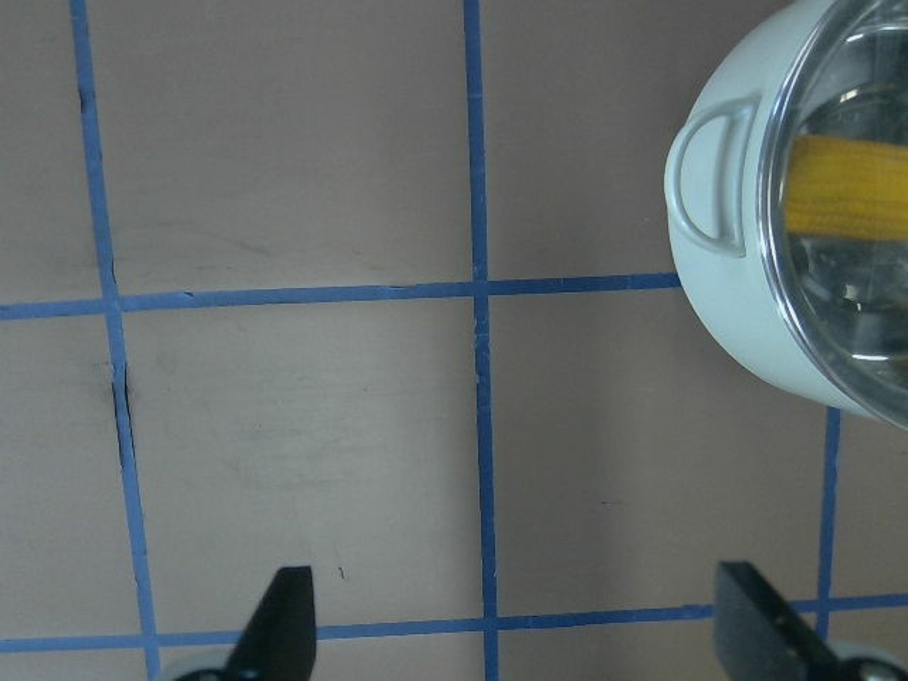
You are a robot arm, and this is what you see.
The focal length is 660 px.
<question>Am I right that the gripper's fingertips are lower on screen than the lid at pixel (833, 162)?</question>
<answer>yes</answer>
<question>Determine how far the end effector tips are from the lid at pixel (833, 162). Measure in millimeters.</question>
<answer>288</answer>
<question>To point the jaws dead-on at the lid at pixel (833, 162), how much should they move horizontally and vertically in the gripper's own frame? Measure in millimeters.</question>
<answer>right 178, then up 130</answer>
